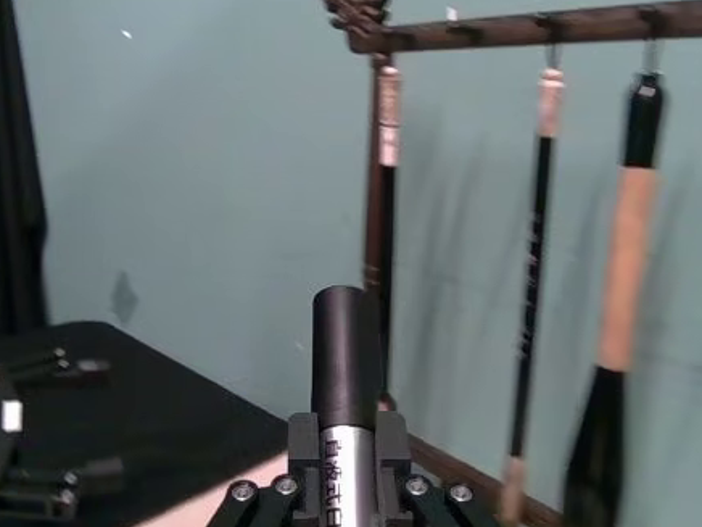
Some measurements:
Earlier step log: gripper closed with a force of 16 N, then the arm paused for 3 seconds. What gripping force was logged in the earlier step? 16 N
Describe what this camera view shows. A gripper at the bottom of the view holds an upright cylinder with a black upper part and a silver lower part with dark characters on it. Behind it, long brush-like tools hang from a dark brown wooden rack in front of a pale blue-green wall. A black surface with some dark mechanical parts is on the left.
Which sits closer to the camera, the point at x=509, y=41 or the point seen at x=346, y=344, in this frame? The point seen at x=346, y=344.
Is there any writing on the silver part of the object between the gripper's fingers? Yes, there are dark characters on it.
how far is the point seen at x=346, y=344 from the point at x=509, y=41 in real life
Report lengths in cm. A rough figure will do. Approximately 19cm.
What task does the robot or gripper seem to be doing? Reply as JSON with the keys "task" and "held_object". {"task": "holding a cylinder upright near a rack of hanging tools, possibly to move or place it", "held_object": "black and silver cylinder with dark characters"}
